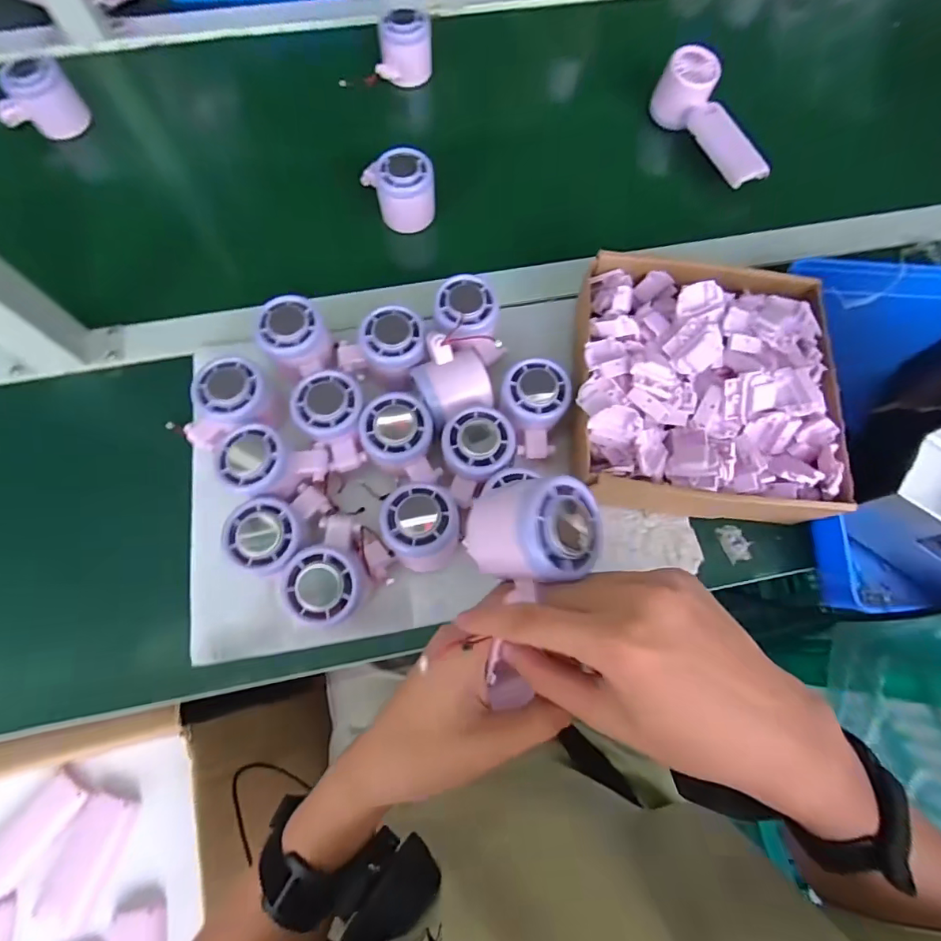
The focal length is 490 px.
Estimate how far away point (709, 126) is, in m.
0.502
